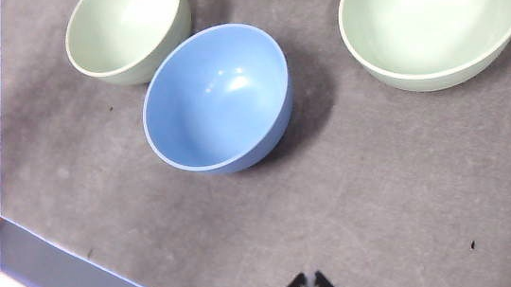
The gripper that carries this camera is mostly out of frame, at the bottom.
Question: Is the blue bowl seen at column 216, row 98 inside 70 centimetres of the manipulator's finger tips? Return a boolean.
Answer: True

